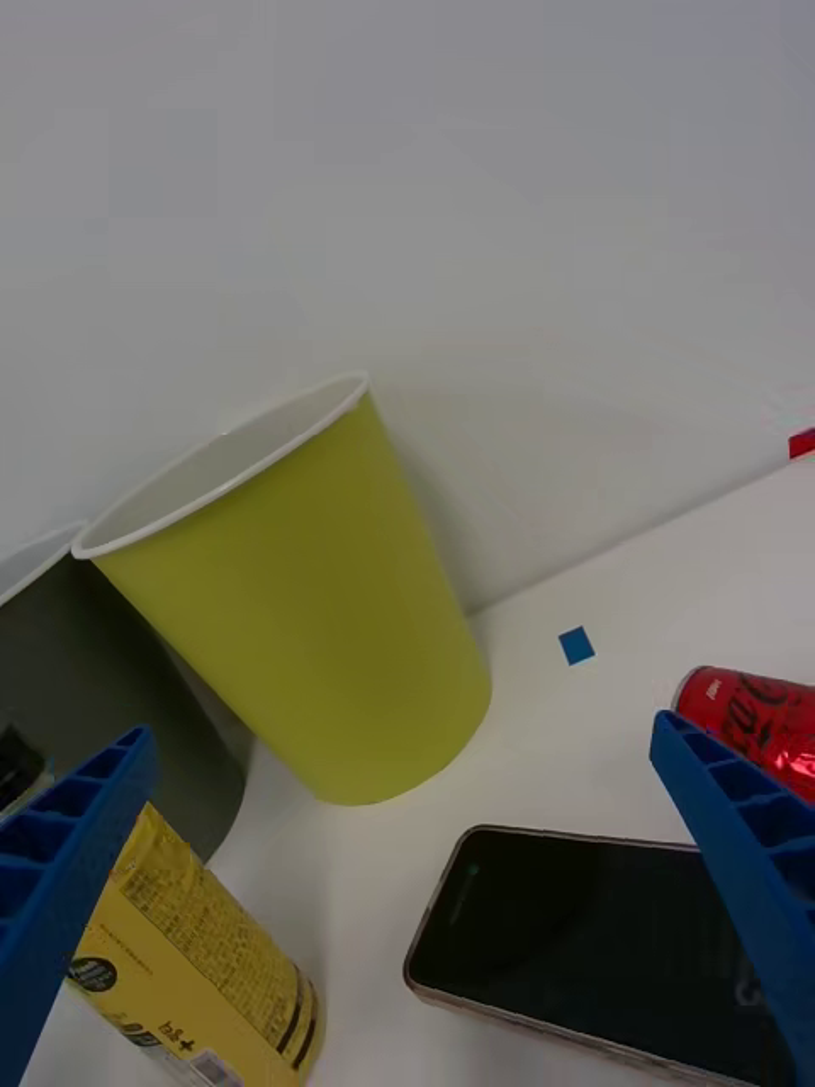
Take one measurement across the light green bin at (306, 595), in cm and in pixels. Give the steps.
Actual span ≈ 28.6 cm
Opposite edges: (207, 442), (385, 799)
Apparent span = sqrt((385 - 207)^2 + (799 - 442)^2) = 399 px
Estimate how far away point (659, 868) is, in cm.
26.0
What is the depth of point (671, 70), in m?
0.416
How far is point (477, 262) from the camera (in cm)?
45.6
